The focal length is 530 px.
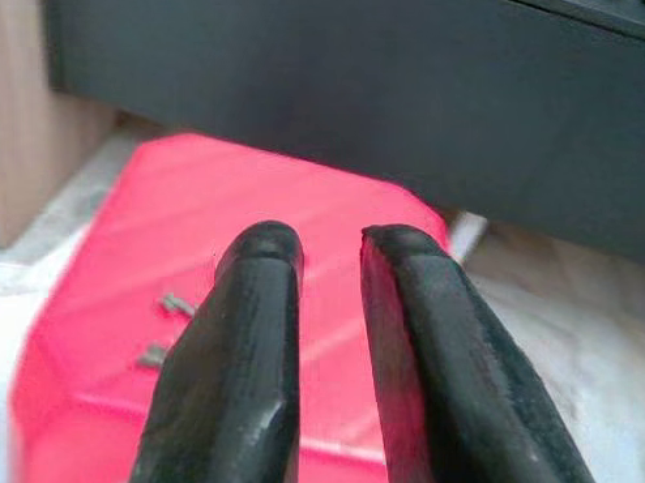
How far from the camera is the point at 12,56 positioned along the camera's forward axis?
0.706 metres

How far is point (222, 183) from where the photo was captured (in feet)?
1.345

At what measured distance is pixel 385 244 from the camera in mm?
84

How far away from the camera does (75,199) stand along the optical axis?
968 mm

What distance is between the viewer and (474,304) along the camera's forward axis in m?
0.069

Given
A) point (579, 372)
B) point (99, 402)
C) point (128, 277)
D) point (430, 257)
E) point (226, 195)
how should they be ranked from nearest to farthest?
point (430, 257), point (99, 402), point (128, 277), point (226, 195), point (579, 372)

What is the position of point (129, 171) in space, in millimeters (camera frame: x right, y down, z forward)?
(-148, -54, 396)

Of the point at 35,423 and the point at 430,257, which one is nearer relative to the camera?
the point at 430,257

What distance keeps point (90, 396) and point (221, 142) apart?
0.258 m

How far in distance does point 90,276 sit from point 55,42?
0.622m

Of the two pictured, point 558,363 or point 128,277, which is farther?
point 558,363

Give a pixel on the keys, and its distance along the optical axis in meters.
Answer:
(173, 304), 0.305 meters

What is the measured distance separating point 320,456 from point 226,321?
0.743ft

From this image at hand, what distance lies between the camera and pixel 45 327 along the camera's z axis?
0.271 meters

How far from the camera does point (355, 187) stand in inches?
17.79

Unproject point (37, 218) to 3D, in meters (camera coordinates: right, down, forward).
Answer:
(-0.503, -0.041, 0.904)

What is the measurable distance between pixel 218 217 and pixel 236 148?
97 mm

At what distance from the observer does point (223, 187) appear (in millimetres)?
407
